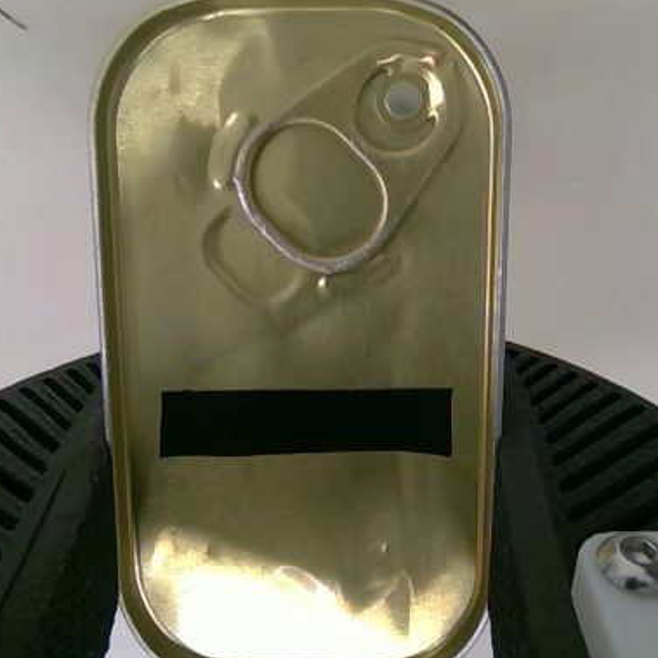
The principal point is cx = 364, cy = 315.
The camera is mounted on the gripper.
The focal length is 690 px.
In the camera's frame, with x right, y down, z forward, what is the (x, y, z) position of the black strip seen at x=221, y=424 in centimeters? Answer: (-1.9, 1.5, 9.3)
